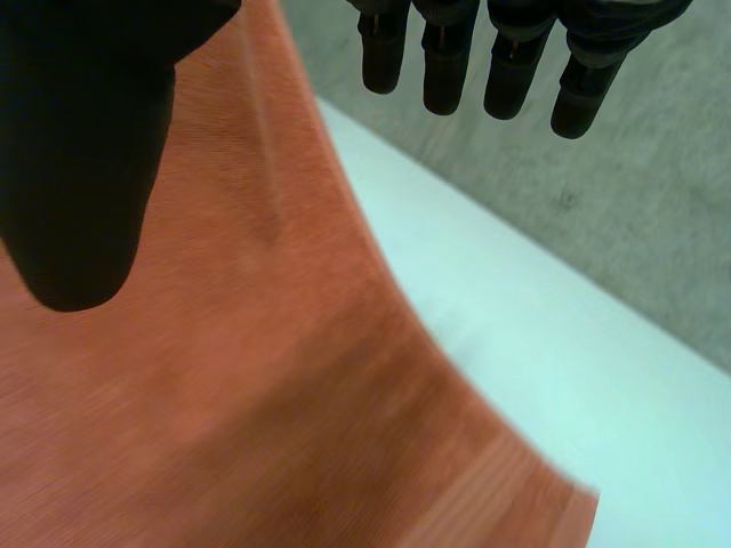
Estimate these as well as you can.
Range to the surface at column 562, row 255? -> 607 mm
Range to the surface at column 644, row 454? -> 355 mm
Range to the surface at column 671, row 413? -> 415 mm
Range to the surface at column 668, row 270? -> 544 mm
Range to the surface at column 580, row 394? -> 390 mm
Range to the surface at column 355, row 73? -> 717 mm
